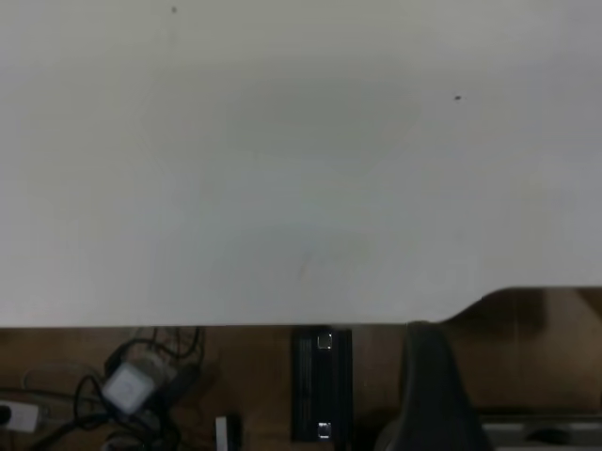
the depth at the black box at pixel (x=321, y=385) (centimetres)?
Roughly 116.1 cm
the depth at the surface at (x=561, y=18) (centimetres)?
Roughly 41.9 cm
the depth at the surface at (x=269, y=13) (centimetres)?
Roughly 42.2 cm
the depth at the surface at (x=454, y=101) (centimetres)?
Roughly 41.1 cm
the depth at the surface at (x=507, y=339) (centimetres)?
Roughly 115.8 cm
